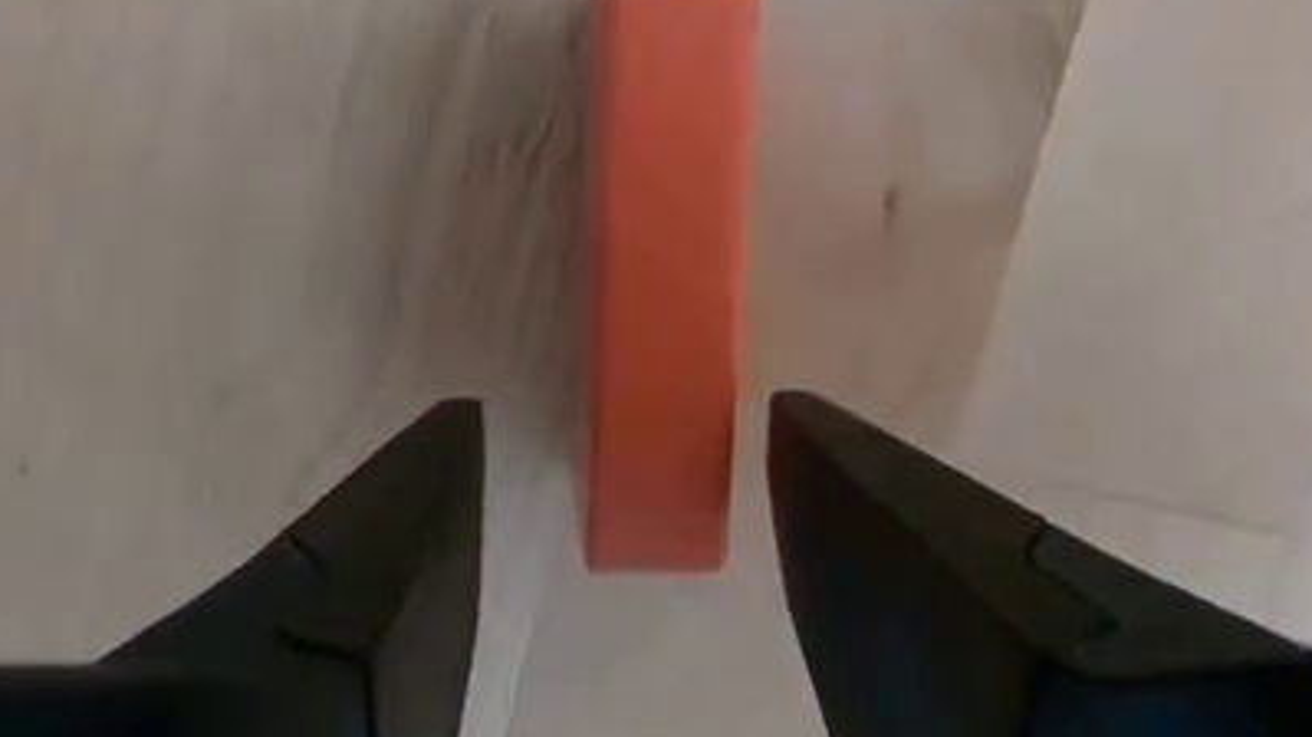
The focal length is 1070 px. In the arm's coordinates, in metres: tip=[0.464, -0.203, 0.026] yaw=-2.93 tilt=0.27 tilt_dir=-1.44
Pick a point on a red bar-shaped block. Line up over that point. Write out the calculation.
Red bar-shaped block: pixel (672, 228)
Where the gripper would land: (616, 441)
Offset right in the picture ≈ 0.006 m
Offset up in the picture ≈ 0.022 m
Picture right, in the arm's axes = (cos(yaw), sin(yaw)) = (cos(-2.93), sin(-2.93)) = (-0.978, -0.210)
Picture up, in the arm's axes = (-sin(yaw), cos(yaw)) = (0.210, -0.978)
Move = offset right × picture right + offset up × picture up = 0.006 × (-0.978, -0.210) + 0.022 × (0.210, -0.978) = (-0.001, -0.023) m
New position = tip + move = (0.464, -0.203) + (-0.001, -0.023) = (0.463, -0.226) m
Length of the move = √((-0.001)² + (-0.023)²) = 0.023 m
Lined up to begin with (within 0.02 m)? 0.023 ≥ 0.02, so no
